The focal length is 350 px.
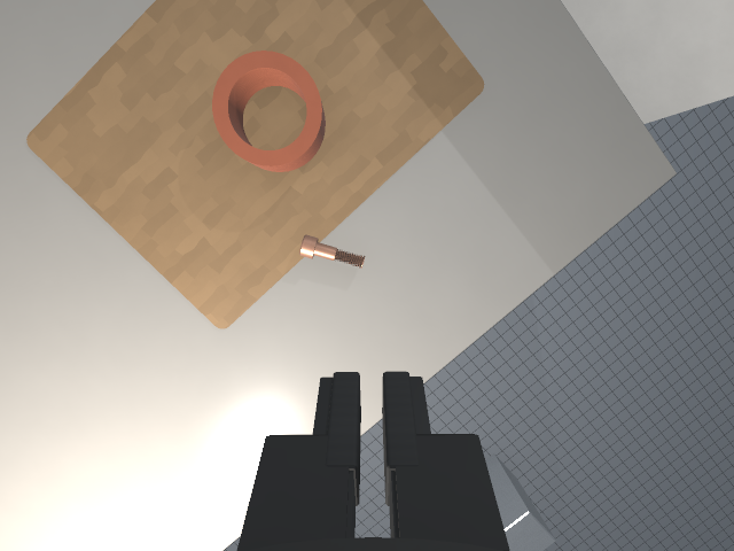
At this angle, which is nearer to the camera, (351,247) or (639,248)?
(351,247)

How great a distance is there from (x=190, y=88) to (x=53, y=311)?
1.001 ft

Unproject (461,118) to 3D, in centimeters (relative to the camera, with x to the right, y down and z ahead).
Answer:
(10.8, -17.8, 40.3)

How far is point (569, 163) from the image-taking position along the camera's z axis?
1.366ft

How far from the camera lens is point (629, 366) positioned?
135.9 centimetres

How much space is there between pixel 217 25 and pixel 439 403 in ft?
4.283

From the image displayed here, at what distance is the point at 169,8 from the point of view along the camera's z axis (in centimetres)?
36.9

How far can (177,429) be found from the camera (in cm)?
44.9

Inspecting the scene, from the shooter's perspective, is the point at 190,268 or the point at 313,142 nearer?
the point at 313,142

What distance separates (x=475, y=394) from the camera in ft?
4.428

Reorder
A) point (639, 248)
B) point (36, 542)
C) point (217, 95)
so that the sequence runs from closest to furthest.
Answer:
point (217, 95) < point (36, 542) < point (639, 248)

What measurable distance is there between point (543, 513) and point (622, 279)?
3.264ft

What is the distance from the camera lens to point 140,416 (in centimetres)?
44.4

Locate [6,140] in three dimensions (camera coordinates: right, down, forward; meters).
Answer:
(-0.392, -0.147, 0.385)

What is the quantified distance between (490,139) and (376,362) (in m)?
0.298

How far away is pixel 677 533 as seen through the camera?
1.495m

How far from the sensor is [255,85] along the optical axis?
0.371 metres
